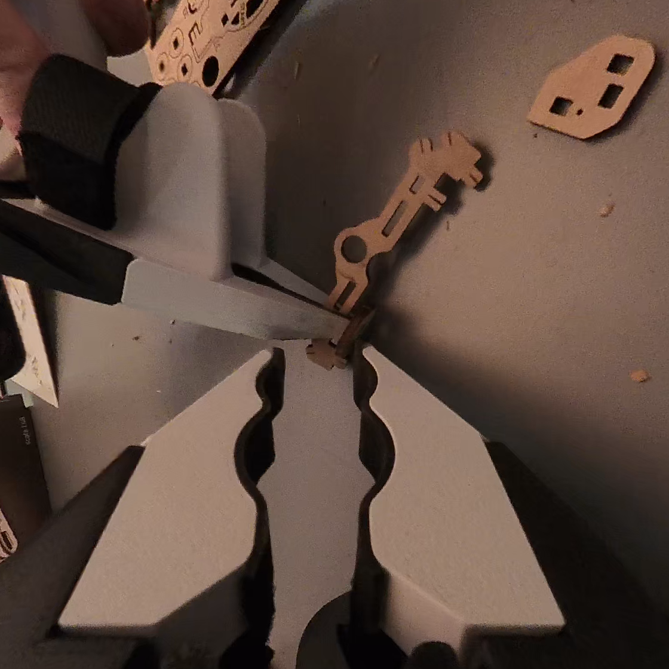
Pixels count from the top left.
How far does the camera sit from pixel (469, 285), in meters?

That's 0.132 m.

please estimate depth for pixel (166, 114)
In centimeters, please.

Roughly 13.3 cm.

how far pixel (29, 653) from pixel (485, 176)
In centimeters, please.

About 13.3 cm apart.

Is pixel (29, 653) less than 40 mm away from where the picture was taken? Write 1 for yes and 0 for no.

0

